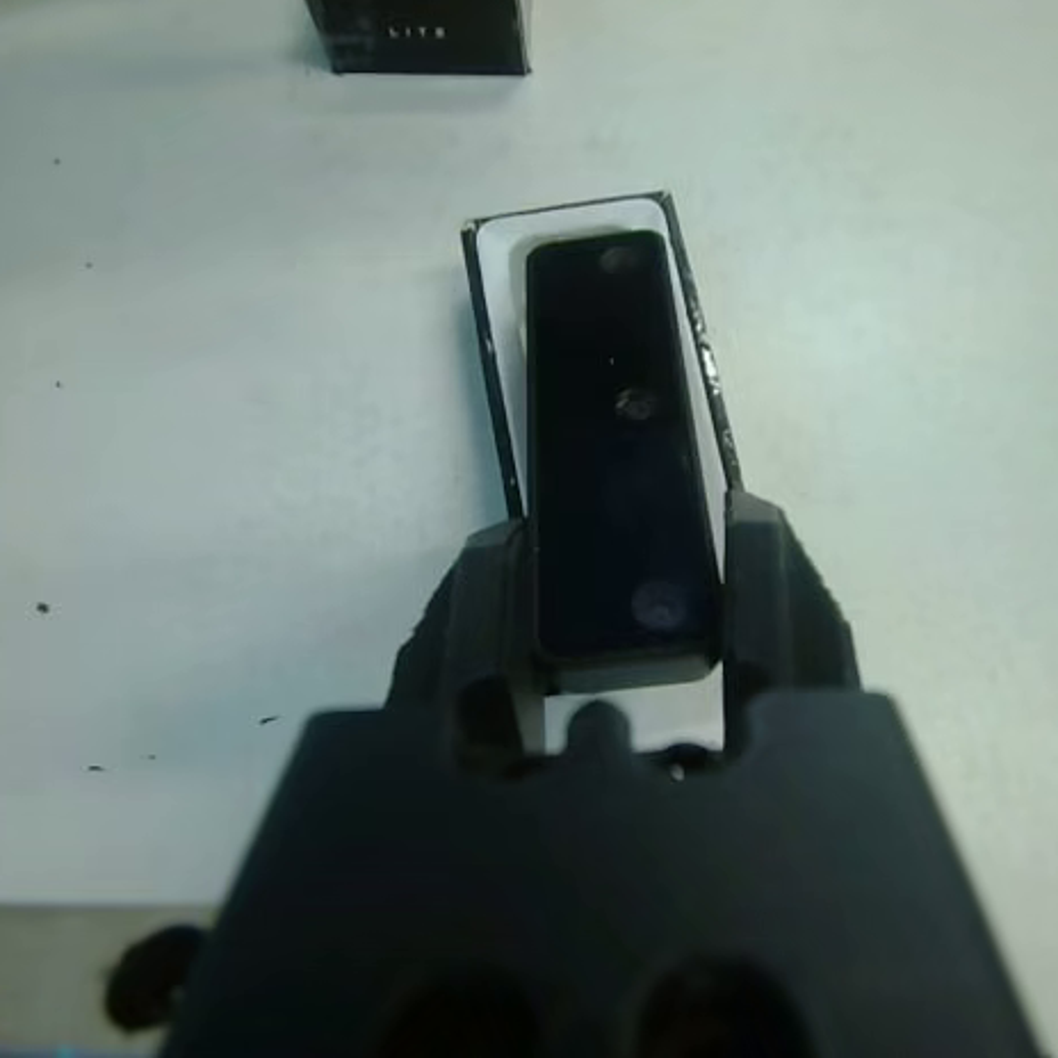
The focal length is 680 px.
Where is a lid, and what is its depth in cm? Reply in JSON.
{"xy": [416, 17], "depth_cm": 17.1}
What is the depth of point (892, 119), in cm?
19.0
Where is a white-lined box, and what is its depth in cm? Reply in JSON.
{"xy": [507, 336], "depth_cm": 14.6}
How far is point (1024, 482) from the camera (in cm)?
16.7
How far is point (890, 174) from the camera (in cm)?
18.6
